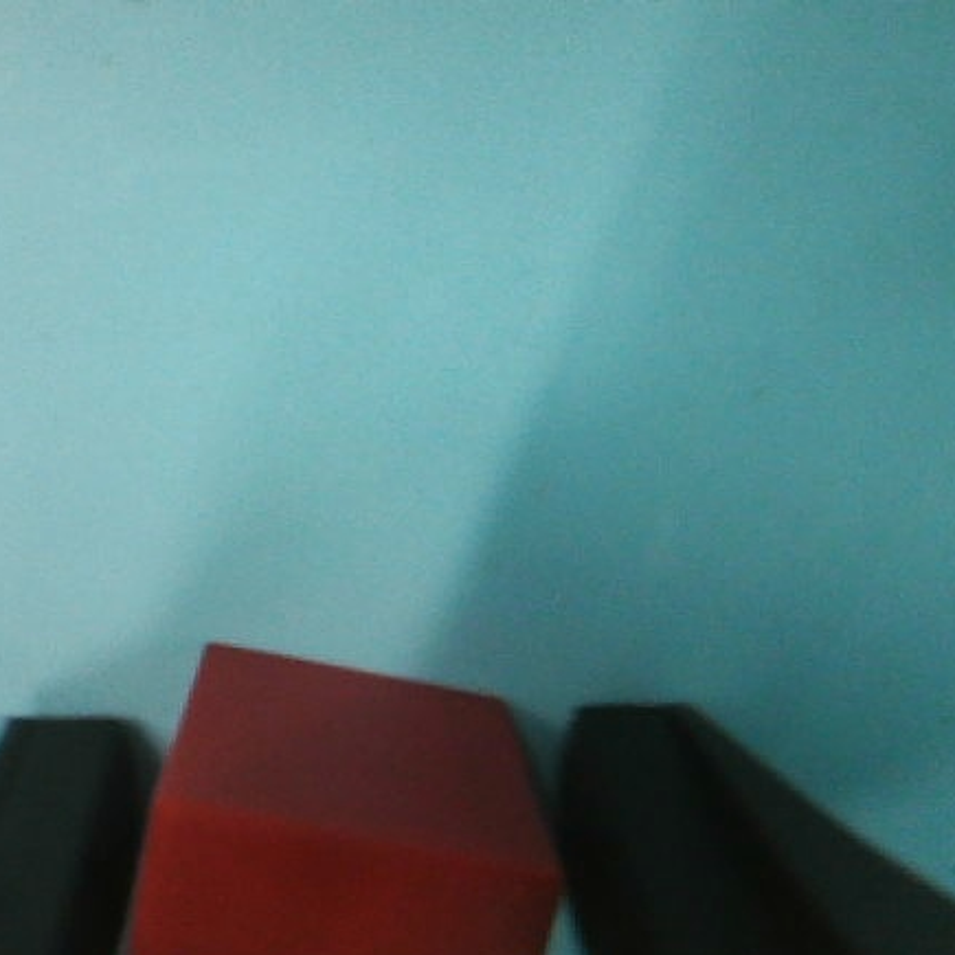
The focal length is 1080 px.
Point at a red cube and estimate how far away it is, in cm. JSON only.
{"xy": [350, 883], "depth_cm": 9.0}
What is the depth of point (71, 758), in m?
0.106
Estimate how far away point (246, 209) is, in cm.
11.1
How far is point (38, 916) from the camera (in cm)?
8.2
